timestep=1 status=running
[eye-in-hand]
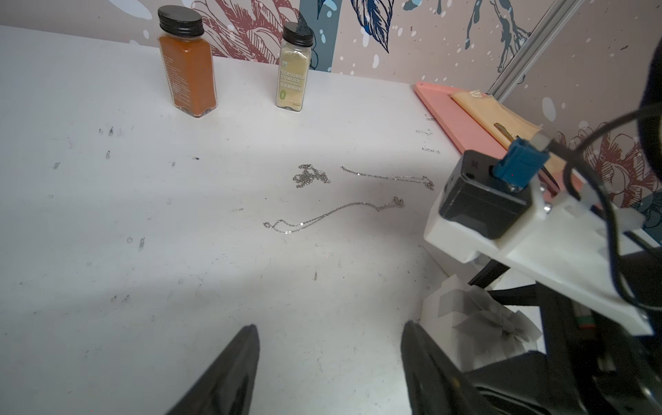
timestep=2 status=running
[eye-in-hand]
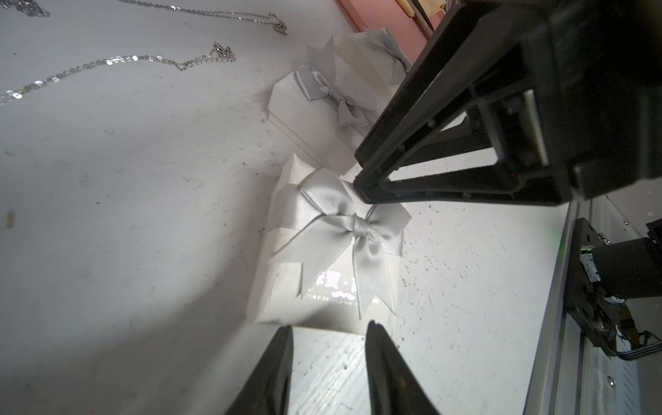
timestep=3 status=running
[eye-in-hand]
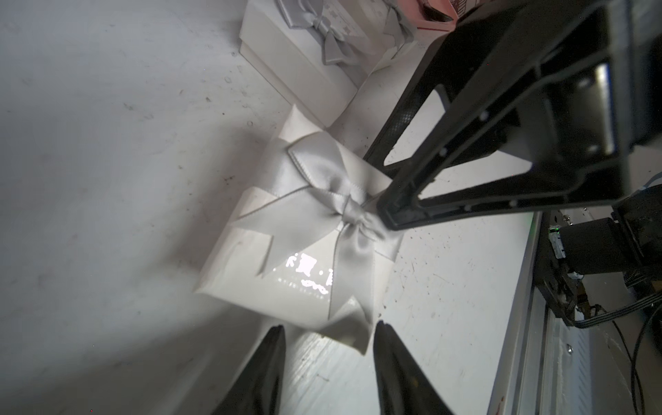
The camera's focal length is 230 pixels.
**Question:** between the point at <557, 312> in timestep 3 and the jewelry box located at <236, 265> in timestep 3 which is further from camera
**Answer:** point at <557, 312> in timestep 3

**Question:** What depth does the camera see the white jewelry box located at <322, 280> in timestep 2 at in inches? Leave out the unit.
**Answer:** 4.1

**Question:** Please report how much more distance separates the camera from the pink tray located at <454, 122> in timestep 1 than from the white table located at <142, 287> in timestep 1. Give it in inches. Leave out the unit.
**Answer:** 12.9

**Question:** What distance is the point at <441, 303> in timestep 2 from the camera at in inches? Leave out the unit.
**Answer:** 7.6

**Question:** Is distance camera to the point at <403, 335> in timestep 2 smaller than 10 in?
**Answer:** yes

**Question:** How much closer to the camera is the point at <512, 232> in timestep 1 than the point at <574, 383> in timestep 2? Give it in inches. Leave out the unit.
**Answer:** 4.6

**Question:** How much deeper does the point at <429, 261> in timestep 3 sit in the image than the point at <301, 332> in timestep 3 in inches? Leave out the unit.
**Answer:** 2.8

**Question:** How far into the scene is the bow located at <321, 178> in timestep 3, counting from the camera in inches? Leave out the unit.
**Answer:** 3.6

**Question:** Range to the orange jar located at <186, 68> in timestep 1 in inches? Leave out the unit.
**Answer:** 10.7

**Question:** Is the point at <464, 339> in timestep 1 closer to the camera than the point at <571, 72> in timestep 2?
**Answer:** no

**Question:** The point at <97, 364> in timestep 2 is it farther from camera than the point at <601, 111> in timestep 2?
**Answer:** yes

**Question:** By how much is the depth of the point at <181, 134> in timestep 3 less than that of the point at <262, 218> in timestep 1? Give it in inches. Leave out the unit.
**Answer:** 5.3

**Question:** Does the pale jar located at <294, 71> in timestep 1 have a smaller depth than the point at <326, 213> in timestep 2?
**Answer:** no

